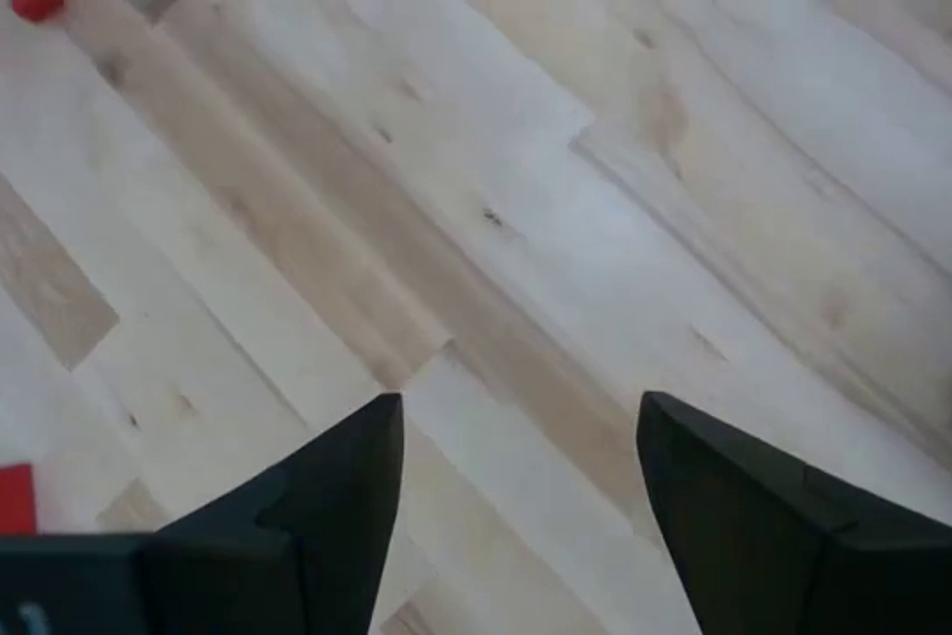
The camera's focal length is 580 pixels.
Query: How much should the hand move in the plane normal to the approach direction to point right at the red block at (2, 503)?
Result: left 26.9 cm, down 14.9 cm
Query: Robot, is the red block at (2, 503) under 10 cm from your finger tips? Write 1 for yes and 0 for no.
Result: 0
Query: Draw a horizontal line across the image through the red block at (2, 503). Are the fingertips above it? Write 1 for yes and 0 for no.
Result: 1
